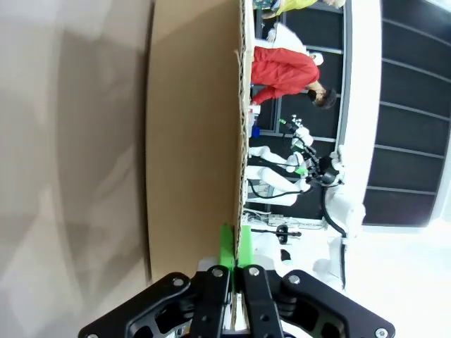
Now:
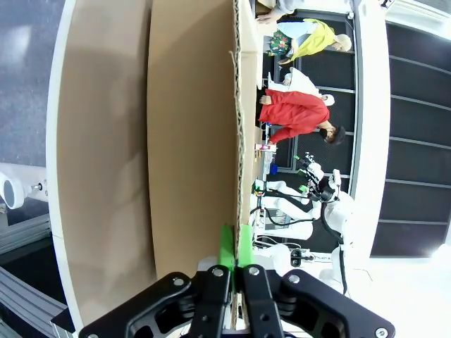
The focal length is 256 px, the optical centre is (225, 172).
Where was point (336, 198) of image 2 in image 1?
[340, 181]
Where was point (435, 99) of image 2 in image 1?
[427, 66]
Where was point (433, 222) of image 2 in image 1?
[422, 192]
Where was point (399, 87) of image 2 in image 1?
[391, 51]
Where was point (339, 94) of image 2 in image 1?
[326, 54]
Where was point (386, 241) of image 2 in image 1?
[375, 209]
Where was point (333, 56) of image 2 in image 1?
[320, 15]
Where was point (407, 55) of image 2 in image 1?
[400, 19]
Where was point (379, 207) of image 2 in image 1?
[368, 173]
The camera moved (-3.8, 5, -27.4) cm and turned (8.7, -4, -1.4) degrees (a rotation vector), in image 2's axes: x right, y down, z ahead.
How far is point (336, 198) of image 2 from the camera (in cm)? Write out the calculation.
Same point in image 1: (340, 181)
Lens distortion: too large to triangulate
Depth: about 105.4 cm
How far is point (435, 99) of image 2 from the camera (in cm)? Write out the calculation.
Same point in image 1: (427, 66)
Lens distortion: too large to triangulate
Depth: about 389.2 cm
